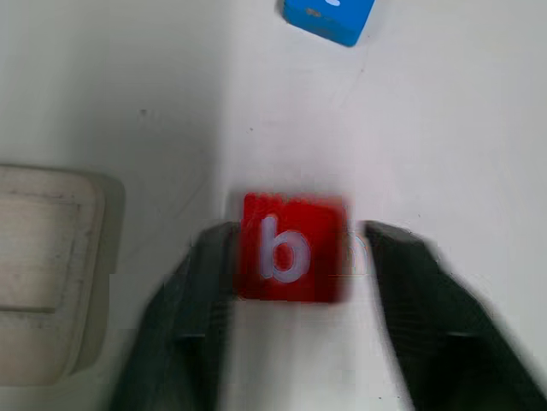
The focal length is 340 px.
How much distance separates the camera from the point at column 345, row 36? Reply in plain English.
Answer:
The point at column 345, row 36 sits 0.125 m from the camera.
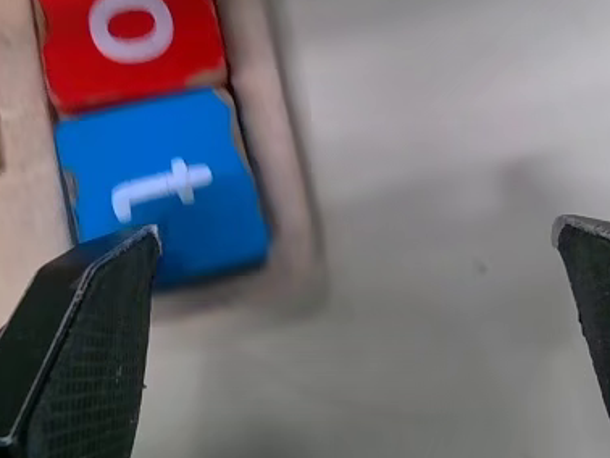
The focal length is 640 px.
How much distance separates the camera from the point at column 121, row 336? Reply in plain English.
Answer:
The point at column 121, row 336 sits 0.082 m from the camera.
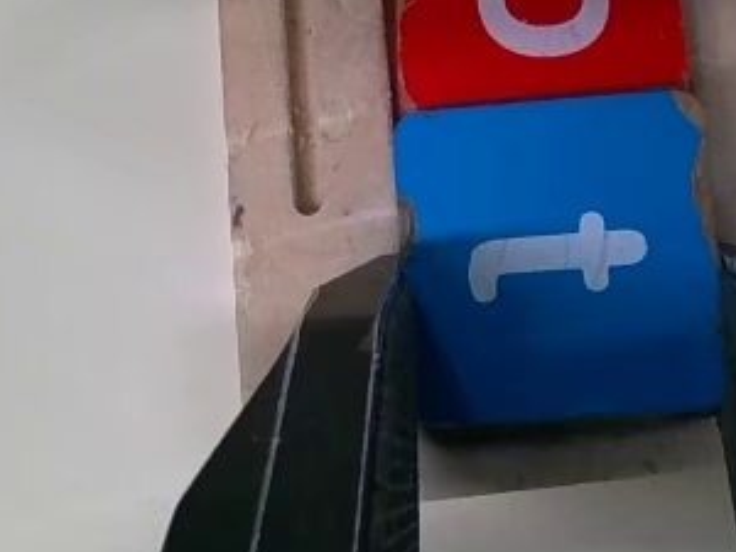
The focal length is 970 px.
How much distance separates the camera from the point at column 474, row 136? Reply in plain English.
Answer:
The point at column 474, row 136 sits 0.108 m from the camera.
